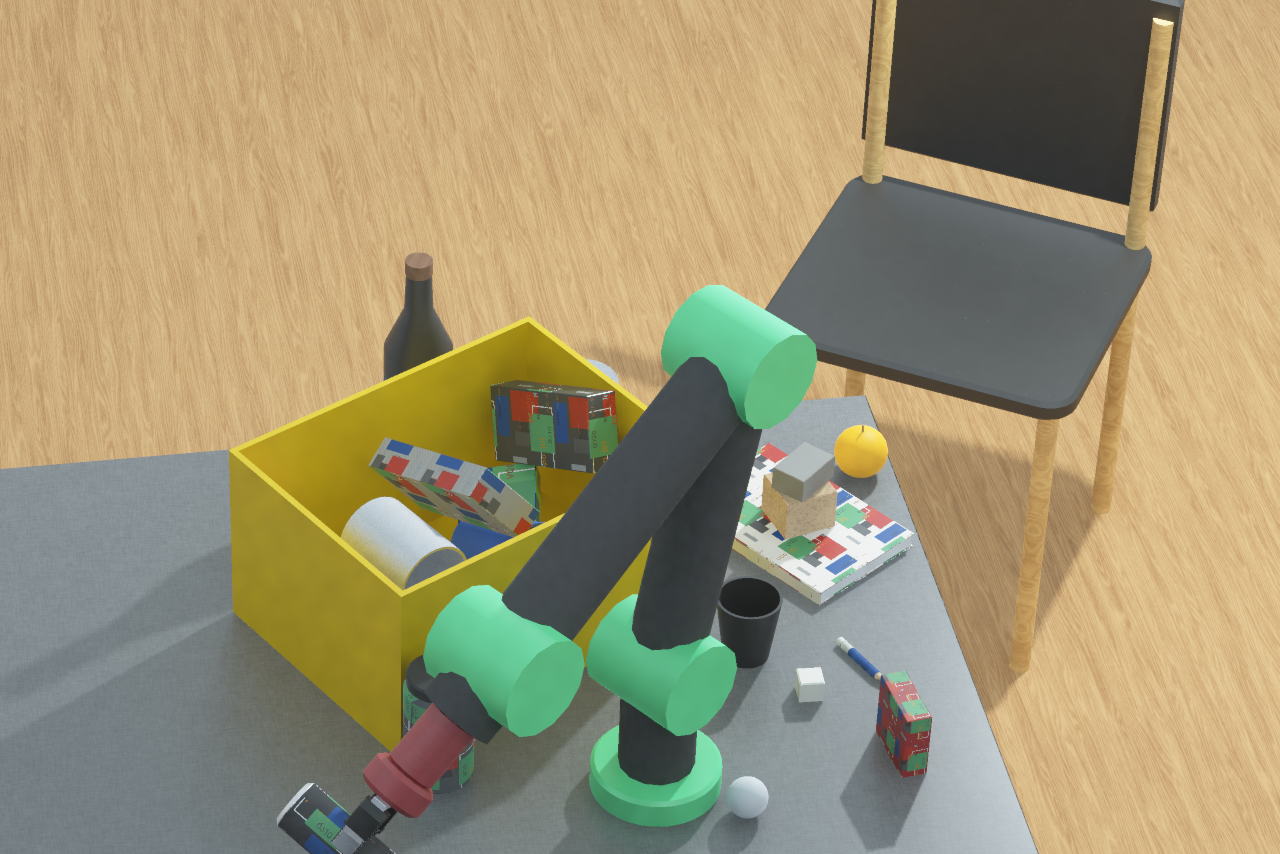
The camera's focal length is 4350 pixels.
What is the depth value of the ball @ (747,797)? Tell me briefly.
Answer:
About 4.42m.
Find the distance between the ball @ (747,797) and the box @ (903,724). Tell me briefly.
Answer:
Best guess: 0.18m.
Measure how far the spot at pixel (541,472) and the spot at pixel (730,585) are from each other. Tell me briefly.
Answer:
~0.32m
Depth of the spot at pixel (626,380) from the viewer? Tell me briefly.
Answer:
I'd say 6.41m.
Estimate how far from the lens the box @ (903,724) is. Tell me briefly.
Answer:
Around 4.47m.
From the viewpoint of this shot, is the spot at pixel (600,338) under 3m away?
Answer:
Nope.
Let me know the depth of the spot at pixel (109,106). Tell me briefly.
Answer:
The camera is 6.94m from the spot at pixel (109,106).
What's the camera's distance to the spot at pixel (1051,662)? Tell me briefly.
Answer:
It's roughly 5.93m from the lens.
